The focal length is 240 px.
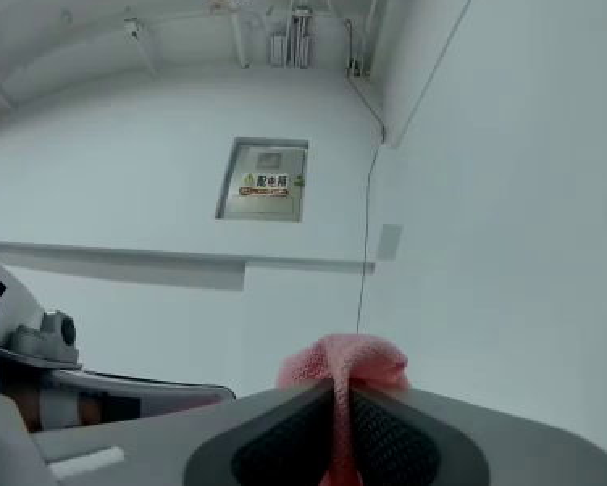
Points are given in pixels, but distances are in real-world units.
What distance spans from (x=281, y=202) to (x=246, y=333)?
70.5 centimetres

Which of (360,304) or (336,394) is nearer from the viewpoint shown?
(336,394)

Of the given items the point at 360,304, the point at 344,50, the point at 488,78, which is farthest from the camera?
the point at 344,50

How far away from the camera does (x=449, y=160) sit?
71.2 cm

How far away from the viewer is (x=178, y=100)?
1.585m

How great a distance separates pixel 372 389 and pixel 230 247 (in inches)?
47.35

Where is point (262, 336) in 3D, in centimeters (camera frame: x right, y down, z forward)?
(-20.5, 44.5, 112.9)

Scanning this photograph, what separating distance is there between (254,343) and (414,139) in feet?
4.018

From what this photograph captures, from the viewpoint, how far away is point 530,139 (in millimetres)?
366

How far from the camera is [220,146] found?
1.438m

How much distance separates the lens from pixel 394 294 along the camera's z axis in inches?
44.21

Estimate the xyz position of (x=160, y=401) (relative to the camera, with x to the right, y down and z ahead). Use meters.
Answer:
(-0.075, 0.078, 0.104)

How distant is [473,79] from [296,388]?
0.887 meters

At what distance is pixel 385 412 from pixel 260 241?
118.9 centimetres

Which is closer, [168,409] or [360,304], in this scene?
[168,409]

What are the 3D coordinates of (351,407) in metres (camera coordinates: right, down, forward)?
(0.019, 0.072, 0.092)

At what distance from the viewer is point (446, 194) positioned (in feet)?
2.389

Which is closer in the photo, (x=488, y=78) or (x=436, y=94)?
(x=488, y=78)

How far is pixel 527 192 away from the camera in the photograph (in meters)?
0.383

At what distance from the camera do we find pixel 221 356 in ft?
3.896

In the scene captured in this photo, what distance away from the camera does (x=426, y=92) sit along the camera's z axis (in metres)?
0.878

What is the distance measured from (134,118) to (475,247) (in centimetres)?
216.6

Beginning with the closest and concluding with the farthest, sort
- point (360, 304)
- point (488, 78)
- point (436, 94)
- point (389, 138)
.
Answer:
point (488, 78)
point (436, 94)
point (360, 304)
point (389, 138)
